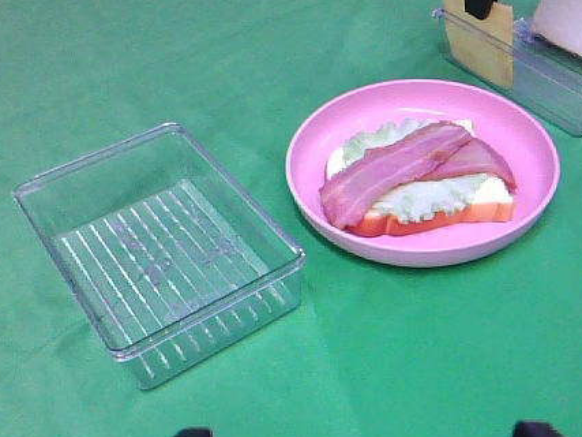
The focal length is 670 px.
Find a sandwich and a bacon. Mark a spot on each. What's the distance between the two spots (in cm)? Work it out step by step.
Sandwich: pixel (405, 178), depth: about 50.9 cm
Bacon: pixel (440, 150), depth: about 51.9 cm
Difference across the image: about 3.6 cm
Depth difference = 51.9 - 50.9 = 1.0 cm
Total distance = sqrt(difference across the image^2 + depth difference^2) = sqrt(3.6^2 + 1.0^2) = 3.7 cm
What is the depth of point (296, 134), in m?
0.546
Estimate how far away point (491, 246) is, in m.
0.475
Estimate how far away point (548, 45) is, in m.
0.681
